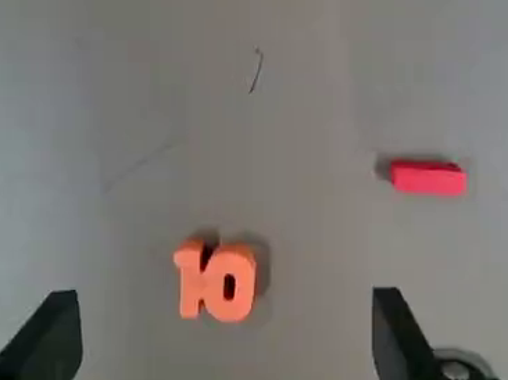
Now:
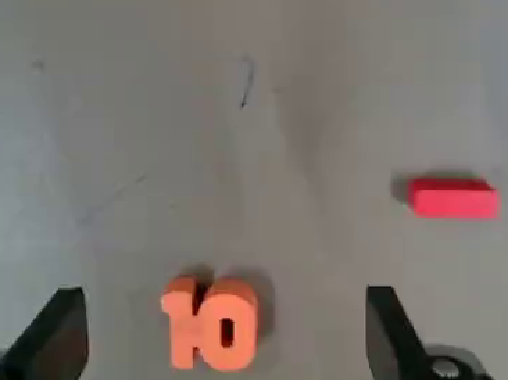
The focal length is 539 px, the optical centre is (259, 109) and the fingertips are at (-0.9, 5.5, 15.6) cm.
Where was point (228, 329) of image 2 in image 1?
[230, 285]
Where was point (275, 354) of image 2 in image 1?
[271, 307]
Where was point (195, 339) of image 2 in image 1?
[201, 292]
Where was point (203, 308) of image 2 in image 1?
[209, 265]
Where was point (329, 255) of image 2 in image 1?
[320, 223]
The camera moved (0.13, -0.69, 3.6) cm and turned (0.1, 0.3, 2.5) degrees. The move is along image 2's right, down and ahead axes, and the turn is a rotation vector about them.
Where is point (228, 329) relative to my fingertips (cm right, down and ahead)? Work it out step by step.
Match in image 1: (230, 285)
Lens distortion: small
Corrected for the turn = (230, 285) rotated by (-0.1, -0.3, -2.5) degrees = (235, 287)
Disparity in y = 287 - 329 = -42 px
Pixels from centre = 287 - 109 = 178 px
Depth = (focal length × move down - pixels from centre × move ahead) / disparity = (539 × (-0.69) - 178 × 3.6) / (-42) = (-371.91 - 640.8) / (-42) = -1012.71 / (-42) = 24.1 cm
Right of the camera = (x - centre x) × depth / focal length = (228 - 259) × 24.1 / 539 = -1.4 cm
Down from the camera = (y - centre y) × depth / focal length = (329 - 109) × 24.1 / 539 = 9.8 cm
From the fingertips = (right, down, depth) - fingertips = (-1.4, 9.8, 24.1) - (-0.9, 5.5, 15.6) = (-0.5, 4.3, 8.5) cm
If I closed now, would that point be between the fingertips? no
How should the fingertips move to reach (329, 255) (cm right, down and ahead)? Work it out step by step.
Match in image 1: (320, 223)
Lens distortion: small
Corrected for the turn = (320, 223) rotated by (-0.1, -0.3, -2.5) degrees = (322, 221)
Disparity in y = 221 - 255 = -34 px
Pixels from centre = 221 - 109 = 112 px
Depth = (focal length × move down - pixels from centre × move ahead) / disparity = (539 × (-0.69) - 112 × 3.6) / (-34) = (-371.91 - 403.2) / (-34) = -775.11 / (-34) = 22.8 cm
Right of the camera = (x - centre x) × depth / focal length = (329 - 259) × 22.8 / 539 = 3.0 cm
Down from the camera = (y - centre y) × depth / focal length = (255 - 109) × 22.8 / 539 = 6.2 cm
From the fingertips = (right, down, depth) - fingertips = (3.0, 6.2, 22.8) - (-0.9, 5.5, 15.6) = (3.9, 0.7, 7.2) cm
If I closed now, would that point be between the fingertips? no
